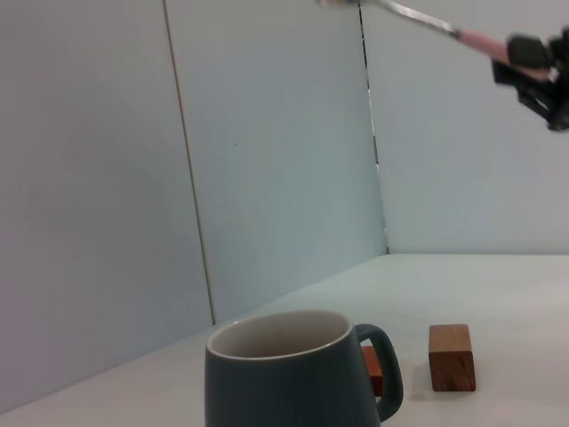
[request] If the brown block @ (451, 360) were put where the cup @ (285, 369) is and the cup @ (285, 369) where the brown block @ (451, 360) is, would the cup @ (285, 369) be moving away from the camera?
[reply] Yes.
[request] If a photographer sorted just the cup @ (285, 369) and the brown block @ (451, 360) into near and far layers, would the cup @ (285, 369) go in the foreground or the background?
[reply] The foreground.
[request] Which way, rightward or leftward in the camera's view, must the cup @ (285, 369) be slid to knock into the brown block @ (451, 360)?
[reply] Rightward.
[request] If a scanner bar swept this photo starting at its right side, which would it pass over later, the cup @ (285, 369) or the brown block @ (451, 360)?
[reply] The cup.
